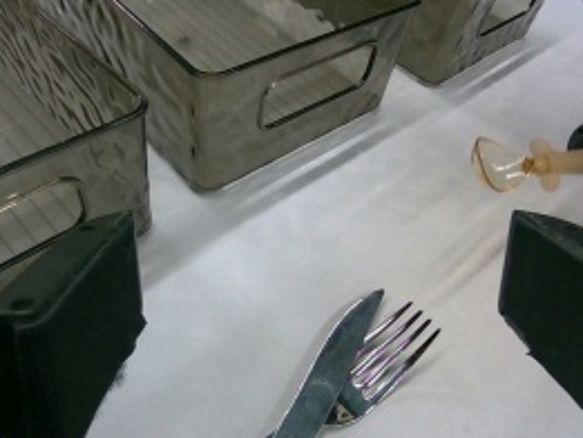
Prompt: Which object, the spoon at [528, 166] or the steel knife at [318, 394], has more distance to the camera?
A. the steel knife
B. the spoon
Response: B.

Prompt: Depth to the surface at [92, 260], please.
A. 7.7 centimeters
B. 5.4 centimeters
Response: A.

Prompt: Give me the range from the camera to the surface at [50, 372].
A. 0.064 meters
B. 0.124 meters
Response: A.

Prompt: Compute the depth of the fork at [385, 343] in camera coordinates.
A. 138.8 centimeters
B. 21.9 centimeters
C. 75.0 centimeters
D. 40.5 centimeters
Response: B.

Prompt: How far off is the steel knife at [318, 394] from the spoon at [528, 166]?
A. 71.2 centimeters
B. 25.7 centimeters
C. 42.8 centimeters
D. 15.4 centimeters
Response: D.

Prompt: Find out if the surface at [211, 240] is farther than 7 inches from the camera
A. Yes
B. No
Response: A.

